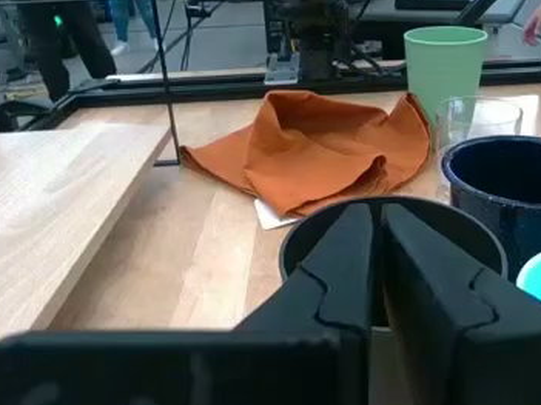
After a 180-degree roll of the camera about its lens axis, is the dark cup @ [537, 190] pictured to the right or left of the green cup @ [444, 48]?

left

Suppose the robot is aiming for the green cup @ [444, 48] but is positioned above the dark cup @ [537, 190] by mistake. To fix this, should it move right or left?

left

